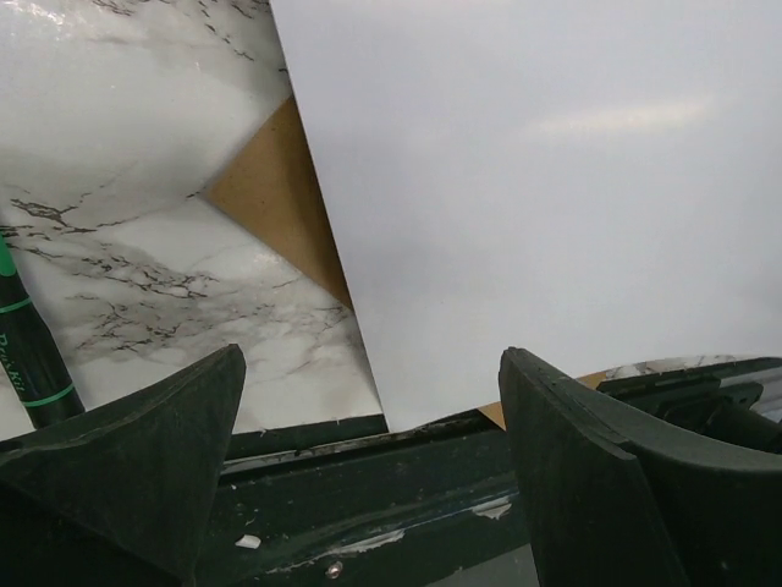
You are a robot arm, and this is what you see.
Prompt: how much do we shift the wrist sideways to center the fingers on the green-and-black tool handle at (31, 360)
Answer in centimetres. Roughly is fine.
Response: left: 12 centimetres

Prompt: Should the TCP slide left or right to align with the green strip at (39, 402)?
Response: left

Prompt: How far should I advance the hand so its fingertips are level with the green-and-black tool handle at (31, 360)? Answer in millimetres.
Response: 8 millimetres

